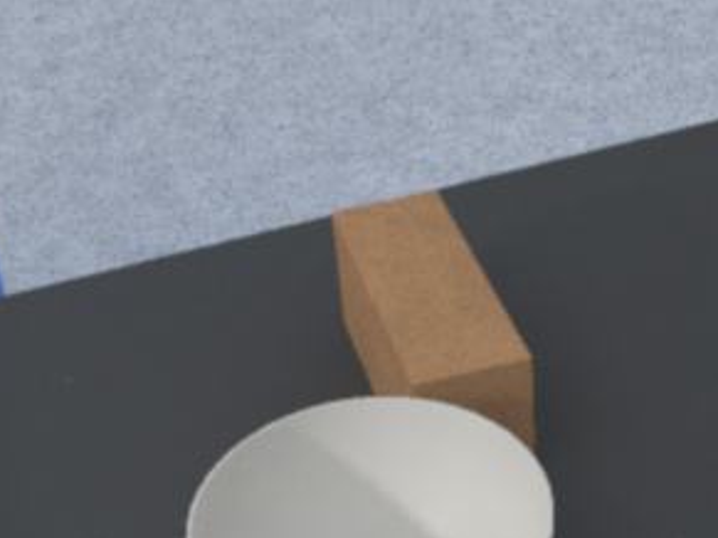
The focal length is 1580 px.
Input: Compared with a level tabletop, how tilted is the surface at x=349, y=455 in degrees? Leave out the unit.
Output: 69
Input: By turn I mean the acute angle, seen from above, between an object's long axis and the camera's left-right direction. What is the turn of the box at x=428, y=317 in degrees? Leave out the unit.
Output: 76
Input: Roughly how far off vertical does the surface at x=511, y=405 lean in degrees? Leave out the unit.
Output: 0
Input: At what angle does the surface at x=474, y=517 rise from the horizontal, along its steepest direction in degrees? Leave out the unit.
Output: 55
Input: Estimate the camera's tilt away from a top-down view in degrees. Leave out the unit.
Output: 56
